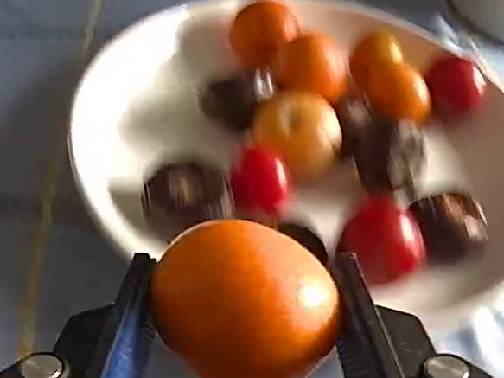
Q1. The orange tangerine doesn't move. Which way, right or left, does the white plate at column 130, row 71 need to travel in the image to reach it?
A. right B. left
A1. A

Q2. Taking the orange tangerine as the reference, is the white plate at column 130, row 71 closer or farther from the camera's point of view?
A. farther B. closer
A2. A

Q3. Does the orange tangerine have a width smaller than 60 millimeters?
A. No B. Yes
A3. B

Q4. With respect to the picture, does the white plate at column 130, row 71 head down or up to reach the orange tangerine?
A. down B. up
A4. A

